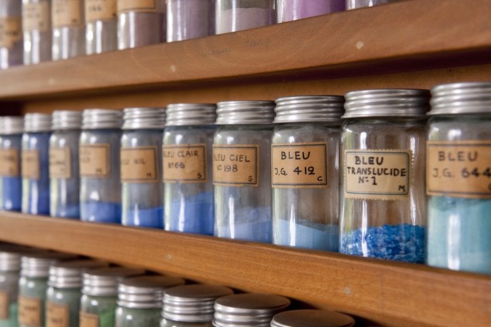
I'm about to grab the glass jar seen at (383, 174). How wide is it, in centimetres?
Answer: 5.0 cm
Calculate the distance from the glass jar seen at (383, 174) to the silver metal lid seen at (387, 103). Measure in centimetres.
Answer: 4.6 cm
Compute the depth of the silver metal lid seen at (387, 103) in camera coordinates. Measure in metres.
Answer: 0.631 m
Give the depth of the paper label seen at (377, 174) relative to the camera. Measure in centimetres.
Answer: 61.9 cm
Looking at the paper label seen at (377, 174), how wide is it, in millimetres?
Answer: 40 mm
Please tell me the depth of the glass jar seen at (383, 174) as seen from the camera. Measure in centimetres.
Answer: 61.8 cm
